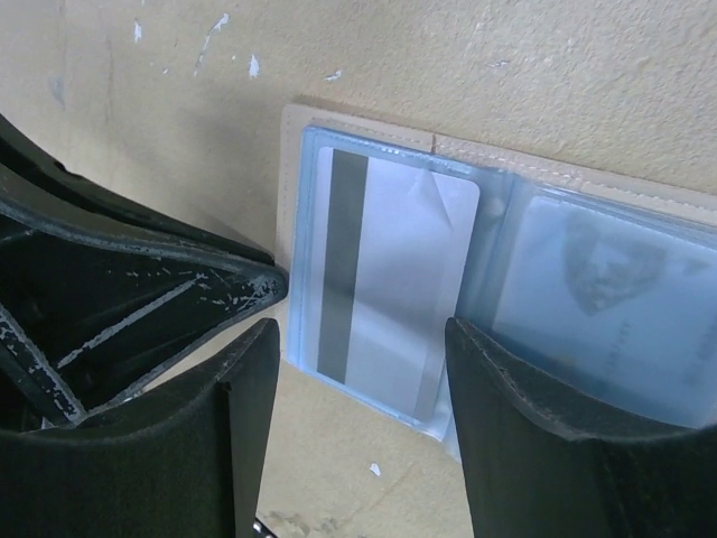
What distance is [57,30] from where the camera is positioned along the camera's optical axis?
24.5cm

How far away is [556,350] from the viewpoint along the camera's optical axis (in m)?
0.135

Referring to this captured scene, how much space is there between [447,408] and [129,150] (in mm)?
191

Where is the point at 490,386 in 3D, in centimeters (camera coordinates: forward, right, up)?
(9.5, 2.6, -2.3)

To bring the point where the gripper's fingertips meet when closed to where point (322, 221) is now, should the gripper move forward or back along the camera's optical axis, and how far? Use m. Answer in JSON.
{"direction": "forward", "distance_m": 0.024}

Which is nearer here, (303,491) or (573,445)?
(573,445)

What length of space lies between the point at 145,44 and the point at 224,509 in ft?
0.638

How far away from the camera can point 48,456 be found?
0.045 metres

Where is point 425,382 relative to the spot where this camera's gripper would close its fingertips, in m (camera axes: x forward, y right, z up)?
(0.017, 0.022, -0.021)

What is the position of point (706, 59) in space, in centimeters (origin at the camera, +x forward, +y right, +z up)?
(10.2, 7.4, 4.5)

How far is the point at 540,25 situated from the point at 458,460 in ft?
0.459

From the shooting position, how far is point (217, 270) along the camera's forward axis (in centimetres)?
16.5

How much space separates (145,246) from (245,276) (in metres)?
0.036

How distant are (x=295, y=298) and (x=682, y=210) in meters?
0.131

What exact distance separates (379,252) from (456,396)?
2.15 inches

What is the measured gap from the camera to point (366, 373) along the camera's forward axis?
0.593 feet

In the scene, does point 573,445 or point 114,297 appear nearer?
point 573,445

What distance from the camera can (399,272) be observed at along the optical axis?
0.159 metres

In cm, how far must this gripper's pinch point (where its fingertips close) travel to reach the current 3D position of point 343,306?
2.9

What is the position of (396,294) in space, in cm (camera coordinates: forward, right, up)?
(16.3, 1.3, -0.8)

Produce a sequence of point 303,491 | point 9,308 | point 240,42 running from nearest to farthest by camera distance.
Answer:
point 9,308 → point 240,42 → point 303,491

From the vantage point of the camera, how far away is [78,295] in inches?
5.71

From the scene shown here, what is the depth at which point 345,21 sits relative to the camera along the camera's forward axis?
150 mm

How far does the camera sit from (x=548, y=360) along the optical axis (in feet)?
0.448

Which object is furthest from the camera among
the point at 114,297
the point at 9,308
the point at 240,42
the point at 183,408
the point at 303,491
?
the point at 303,491

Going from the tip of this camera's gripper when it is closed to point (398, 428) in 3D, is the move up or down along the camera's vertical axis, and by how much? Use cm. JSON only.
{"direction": "down", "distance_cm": 4.4}

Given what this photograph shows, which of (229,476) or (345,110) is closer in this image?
(229,476)
